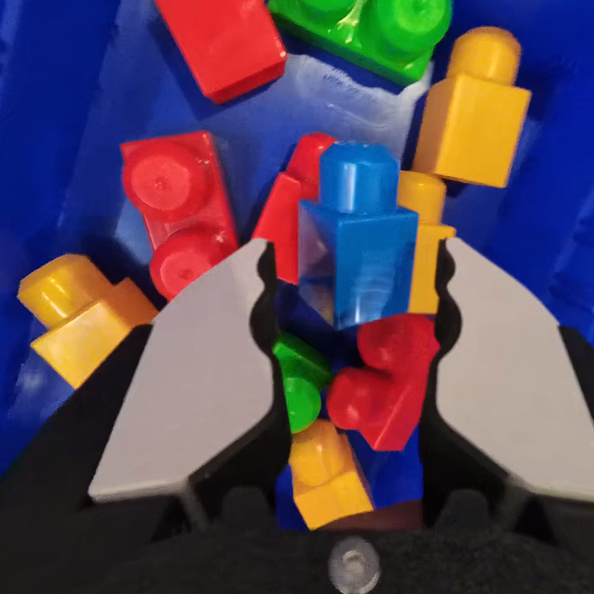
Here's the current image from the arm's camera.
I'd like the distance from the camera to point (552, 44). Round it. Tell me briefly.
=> In this image, the depth of point (552, 44) is roughly 15 cm.
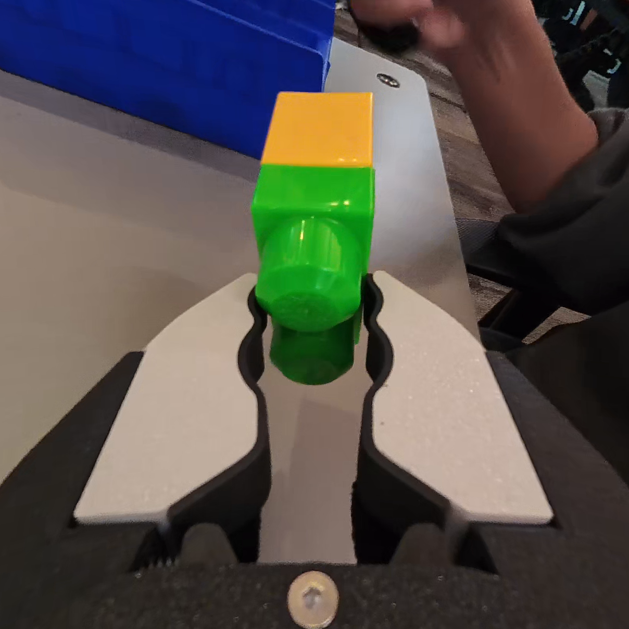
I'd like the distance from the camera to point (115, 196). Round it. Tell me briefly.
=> In this image, the depth of point (115, 196) is roughly 29 cm.
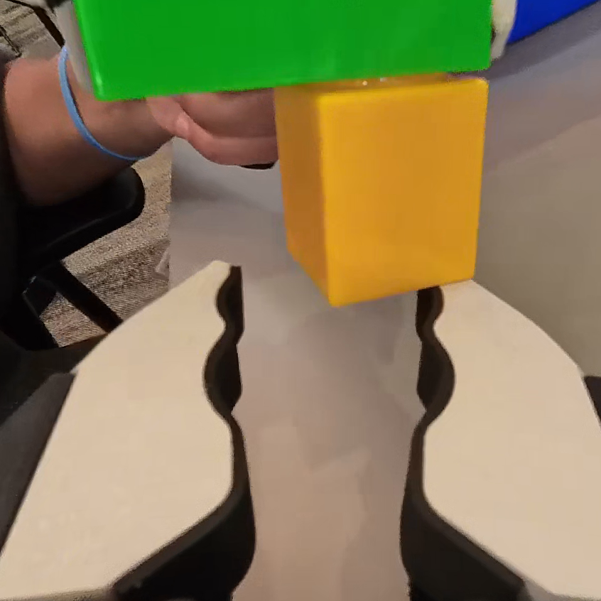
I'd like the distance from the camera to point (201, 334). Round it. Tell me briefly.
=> In this image, the depth of point (201, 334) is roughly 10 cm.
